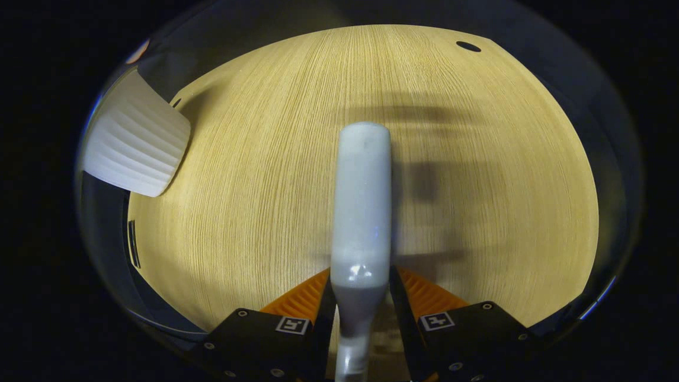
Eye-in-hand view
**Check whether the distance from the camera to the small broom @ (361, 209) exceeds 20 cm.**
no

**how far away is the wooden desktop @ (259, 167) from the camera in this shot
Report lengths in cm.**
That's 19.0 cm.

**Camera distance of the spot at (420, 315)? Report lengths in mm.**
I'd estimate 66 mm.

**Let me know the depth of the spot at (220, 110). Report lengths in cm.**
The camera is 24.9 cm from the spot at (220, 110).

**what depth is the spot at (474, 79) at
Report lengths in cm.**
The spot at (474, 79) sits about 16.4 cm away.

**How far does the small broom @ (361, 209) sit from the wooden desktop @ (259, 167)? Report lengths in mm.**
Roughly 134 mm.

